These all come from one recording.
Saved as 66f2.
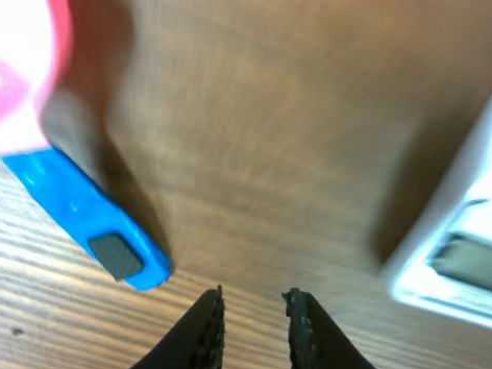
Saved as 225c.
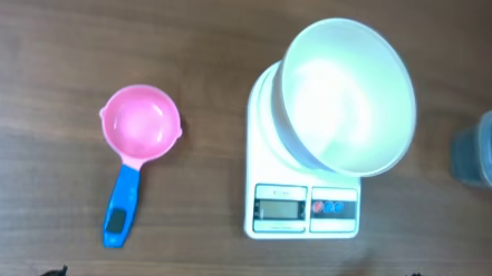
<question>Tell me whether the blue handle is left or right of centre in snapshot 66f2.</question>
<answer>left</answer>
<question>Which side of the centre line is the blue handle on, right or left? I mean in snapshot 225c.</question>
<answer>left</answer>
